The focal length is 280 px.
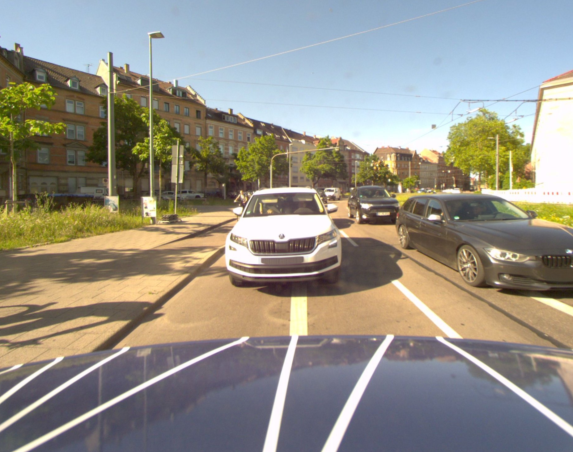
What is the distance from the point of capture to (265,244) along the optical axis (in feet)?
13.6

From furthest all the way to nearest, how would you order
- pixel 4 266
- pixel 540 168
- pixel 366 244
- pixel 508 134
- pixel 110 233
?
pixel 508 134
pixel 540 168
pixel 110 233
pixel 366 244
pixel 4 266

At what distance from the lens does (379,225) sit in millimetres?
12294

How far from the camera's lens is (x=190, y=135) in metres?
52.5

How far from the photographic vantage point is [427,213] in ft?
19.2

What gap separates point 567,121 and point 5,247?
4335 cm

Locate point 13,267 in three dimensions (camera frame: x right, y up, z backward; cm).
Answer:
(-567, -83, -622)

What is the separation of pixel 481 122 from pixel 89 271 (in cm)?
6399

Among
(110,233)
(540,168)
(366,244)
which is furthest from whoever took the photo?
(540,168)

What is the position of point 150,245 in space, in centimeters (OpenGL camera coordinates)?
(-409, -55, -885)

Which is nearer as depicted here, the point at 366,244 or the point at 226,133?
the point at 366,244

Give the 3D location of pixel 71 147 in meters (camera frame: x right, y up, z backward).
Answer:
(-29.71, 11.11, -39.18)

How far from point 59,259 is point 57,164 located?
1630 inches

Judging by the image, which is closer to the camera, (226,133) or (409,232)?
(409,232)

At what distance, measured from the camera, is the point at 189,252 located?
7997 mm

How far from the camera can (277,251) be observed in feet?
13.1

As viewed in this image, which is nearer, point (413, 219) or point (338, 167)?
point (413, 219)

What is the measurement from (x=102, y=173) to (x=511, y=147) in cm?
7134

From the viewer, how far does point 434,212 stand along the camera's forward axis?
5966 mm

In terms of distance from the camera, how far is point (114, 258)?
23.5 feet

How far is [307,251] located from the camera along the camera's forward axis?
4070 millimetres

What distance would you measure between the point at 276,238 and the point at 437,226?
3748 mm

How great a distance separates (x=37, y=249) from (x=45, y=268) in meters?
2.27
